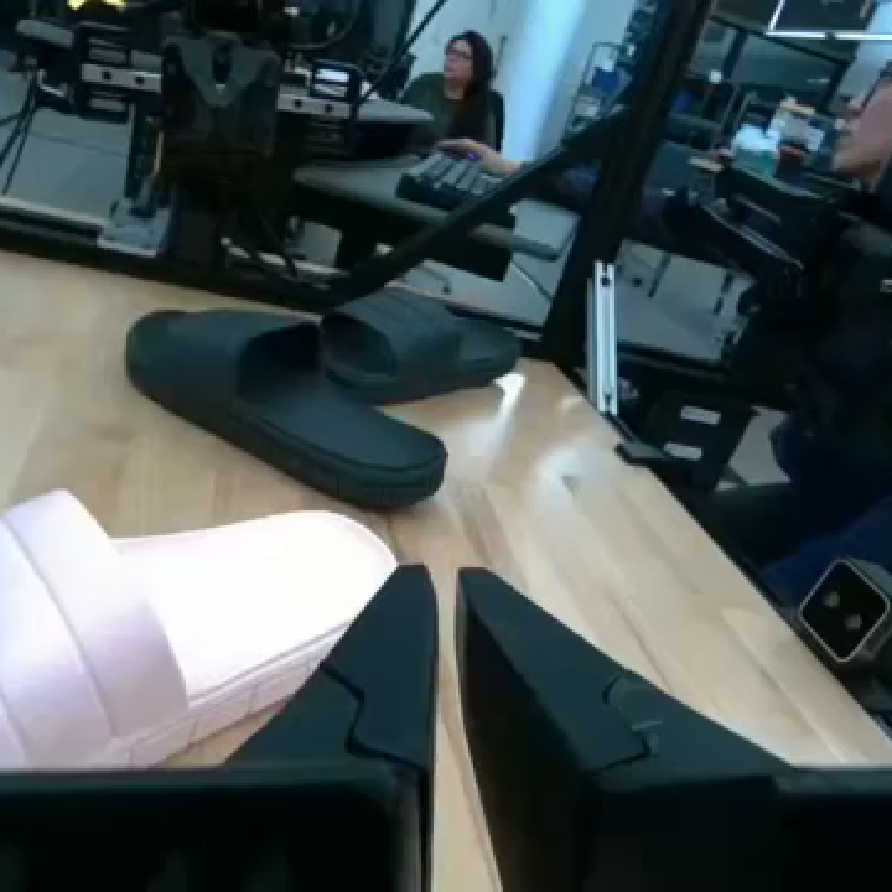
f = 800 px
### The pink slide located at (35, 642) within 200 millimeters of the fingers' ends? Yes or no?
yes

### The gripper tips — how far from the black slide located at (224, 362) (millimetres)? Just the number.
381

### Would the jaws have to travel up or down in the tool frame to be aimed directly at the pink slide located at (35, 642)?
down

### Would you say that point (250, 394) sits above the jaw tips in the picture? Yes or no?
yes

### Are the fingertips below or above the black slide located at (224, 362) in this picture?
below

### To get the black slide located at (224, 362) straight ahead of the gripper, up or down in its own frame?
down

